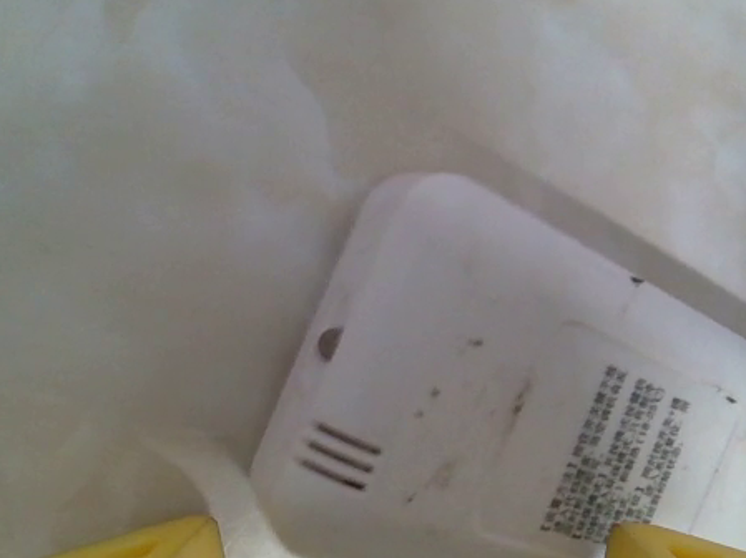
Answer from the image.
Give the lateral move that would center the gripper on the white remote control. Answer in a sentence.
The horizontal offset in the image from the tool tip to the white remote control is 1.4 cm right.
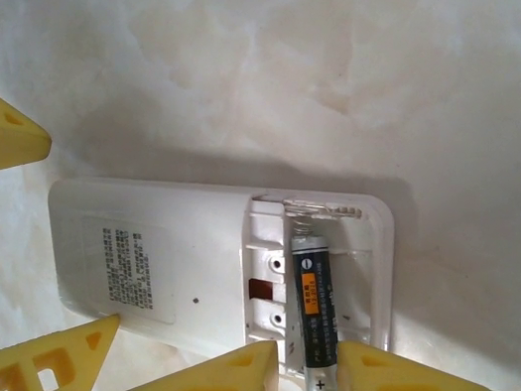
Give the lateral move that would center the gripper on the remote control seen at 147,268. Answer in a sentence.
The horizontal offset in the image from the tool tip to the remote control seen at 147,268 is 5.0 cm left.
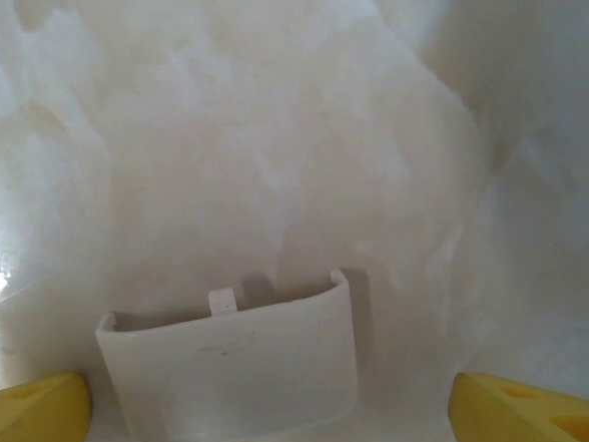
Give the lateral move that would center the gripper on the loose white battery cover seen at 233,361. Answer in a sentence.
The horizontal offset in the image from the tool tip to the loose white battery cover seen at 233,361 is 0.8 cm left.
